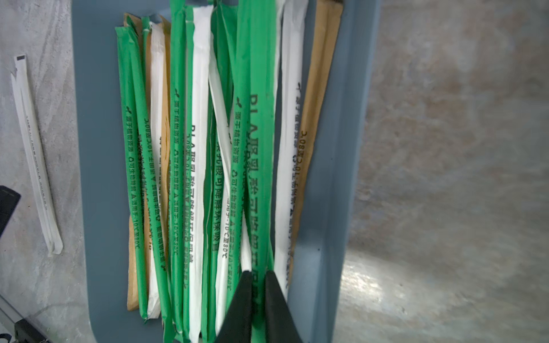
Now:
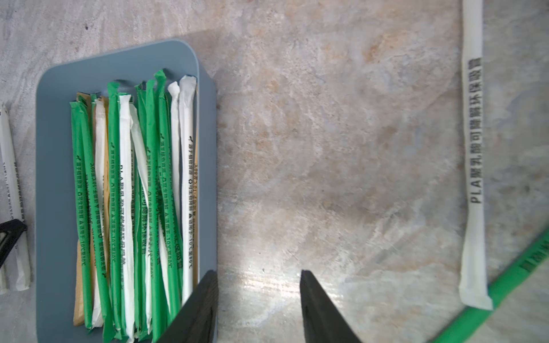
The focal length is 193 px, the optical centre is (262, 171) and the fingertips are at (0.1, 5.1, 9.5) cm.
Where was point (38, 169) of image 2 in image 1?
[80, 123]
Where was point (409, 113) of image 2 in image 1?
out of view
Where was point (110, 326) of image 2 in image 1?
[170, 325]
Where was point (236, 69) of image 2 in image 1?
out of view
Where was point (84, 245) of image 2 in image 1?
[137, 225]
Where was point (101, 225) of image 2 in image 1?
[159, 204]
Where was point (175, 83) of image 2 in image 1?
out of view
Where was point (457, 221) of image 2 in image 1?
out of view
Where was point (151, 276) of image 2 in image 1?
[227, 286]
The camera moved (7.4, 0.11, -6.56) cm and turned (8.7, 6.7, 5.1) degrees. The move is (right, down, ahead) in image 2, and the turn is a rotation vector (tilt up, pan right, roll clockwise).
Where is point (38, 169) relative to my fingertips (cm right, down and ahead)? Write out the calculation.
In image 1: (80, 123)
Lens distortion: small
Without the rotation = (80, 123) rotated by (-8.7, -6.7, -5.1) degrees = (34, 168)
Shift in x = 34 - 38 = -4 px, too small to triangulate
Estimated depth ≈ 19.2 cm
Right of the camera = (x - centre x) · depth / focal length = (38 - 262) · 19.2 / 193 = -22.3 cm
Down from the camera = (y - centre y) · depth / focal length = (169 - 171) · 19.2 / 193 = -0.2 cm
Offset = (right, down, depth) - fingertips = (-22.3, -0.2, 19.2) - (0.1, 5.1, 9.5) = (-22.4, -5.3, 9.7) cm
If I closed now, would that point be between the fingertips? no
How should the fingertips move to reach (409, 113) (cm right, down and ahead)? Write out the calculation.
In image 1: out of view, so can't triangulate
Estimated depth ≈ 14.4 cm
Right of the camera ≈ 11.0 cm
Down from the camera ≈ -4.1 cm
Offset = (right, down, depth) - fingertips = (11.0, -4.1, 14.4) - (0.1, 5.1, 9.5) = (10.9, -9.2, 4.9) cm
If I closed now, would that point be between the fingertips? no
